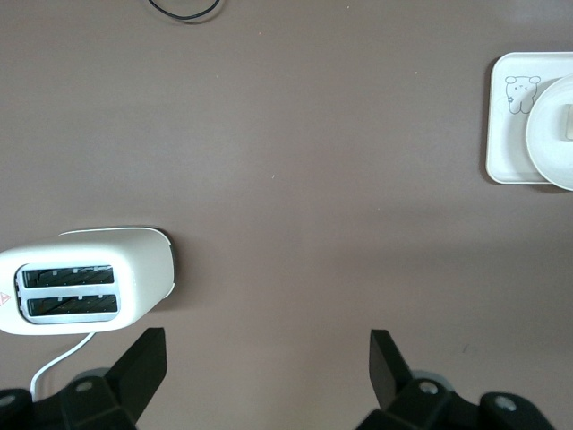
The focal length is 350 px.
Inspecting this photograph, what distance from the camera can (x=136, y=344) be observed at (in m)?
0.133

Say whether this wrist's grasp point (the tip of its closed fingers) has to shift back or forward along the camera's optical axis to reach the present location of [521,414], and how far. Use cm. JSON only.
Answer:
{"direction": "back", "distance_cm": 7.4}

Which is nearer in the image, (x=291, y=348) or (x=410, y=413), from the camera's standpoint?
(x=410, y=413)

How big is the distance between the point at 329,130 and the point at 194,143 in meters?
0.238

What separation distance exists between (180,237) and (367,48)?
46.8cm

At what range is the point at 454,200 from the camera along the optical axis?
2.038ft

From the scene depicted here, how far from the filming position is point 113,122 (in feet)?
1.997

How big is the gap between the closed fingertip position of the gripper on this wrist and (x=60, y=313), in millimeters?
468

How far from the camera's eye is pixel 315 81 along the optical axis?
60.0 centimetres

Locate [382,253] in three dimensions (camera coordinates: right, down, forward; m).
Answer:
(0.170, 0.062, 0.632)

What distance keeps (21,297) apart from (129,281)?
0.159 metres

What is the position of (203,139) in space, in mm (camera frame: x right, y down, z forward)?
(-151, -140, 611)

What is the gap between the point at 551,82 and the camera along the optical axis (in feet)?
1.952

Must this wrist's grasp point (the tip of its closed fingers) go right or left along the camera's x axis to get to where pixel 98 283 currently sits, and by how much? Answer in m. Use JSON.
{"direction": "left", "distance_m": 0.263}

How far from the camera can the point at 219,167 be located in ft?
2.023

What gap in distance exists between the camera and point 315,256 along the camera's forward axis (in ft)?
2.079

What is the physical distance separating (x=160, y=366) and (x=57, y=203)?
61.1 cm

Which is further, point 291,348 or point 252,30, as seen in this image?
point 291,348

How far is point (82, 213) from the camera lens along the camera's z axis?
2.057ft

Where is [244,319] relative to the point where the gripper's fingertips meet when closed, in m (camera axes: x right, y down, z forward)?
(-0.073, 0.125, 0.483)

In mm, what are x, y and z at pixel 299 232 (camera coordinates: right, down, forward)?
(18, 25, 629)

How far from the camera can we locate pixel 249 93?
602mm

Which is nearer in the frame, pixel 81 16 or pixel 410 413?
pixel 410 413

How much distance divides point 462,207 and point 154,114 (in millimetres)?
573

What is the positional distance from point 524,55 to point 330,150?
36.7cm
